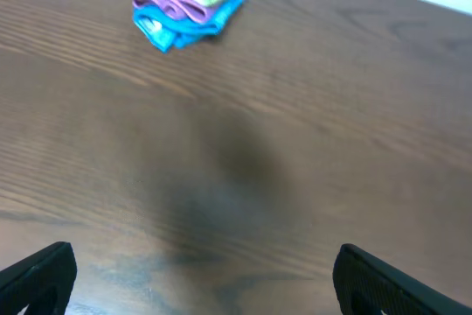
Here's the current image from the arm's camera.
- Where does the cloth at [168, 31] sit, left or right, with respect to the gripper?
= left
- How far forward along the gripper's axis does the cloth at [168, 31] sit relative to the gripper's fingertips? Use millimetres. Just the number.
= 335
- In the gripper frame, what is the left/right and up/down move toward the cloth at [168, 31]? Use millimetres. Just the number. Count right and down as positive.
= -45, -57
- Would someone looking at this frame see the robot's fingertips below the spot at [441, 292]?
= no
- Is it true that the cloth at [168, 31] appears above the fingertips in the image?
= yes
